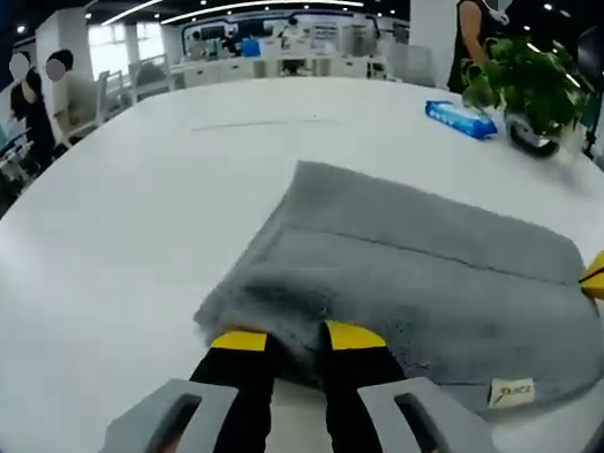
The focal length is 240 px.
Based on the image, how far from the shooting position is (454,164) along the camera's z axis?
29.9 cm

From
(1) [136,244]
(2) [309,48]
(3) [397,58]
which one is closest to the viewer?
(1) [136,244]

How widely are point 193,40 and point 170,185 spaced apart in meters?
6.051

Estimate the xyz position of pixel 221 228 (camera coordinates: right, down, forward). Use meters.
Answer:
(-0.068, 0.002, 0.200)

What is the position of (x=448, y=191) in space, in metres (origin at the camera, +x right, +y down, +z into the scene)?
(0.169, -0.038, 0.243)

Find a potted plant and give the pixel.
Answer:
(531, 85)

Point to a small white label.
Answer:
(513, 392)

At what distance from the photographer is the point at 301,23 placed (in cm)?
421.7

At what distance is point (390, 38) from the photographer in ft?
13.039

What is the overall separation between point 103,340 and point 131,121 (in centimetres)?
66.8

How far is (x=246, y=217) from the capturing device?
21.1cm

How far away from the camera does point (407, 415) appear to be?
50 mm

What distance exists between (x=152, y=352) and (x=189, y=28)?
6.400 m

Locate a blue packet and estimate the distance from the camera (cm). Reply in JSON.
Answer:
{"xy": [461, 119], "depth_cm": 41.5}

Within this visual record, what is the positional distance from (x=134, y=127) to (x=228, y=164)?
42.2 cm

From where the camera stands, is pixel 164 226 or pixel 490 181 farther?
pixel 490 181

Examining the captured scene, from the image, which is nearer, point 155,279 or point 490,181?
point 155,279

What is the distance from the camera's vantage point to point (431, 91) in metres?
0.825

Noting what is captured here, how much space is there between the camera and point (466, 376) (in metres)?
0.091

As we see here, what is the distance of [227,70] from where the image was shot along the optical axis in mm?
2059
